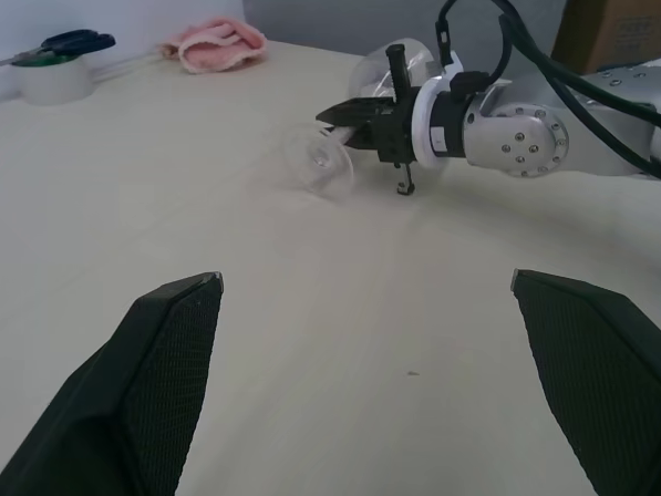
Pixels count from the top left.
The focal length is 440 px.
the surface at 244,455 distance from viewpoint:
0.200 metres
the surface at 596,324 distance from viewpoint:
0.073 metres
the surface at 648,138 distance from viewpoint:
0.240 metres
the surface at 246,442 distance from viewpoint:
0.205 metres
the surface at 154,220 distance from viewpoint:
0.351 metres
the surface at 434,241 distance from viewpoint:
0.332 metres
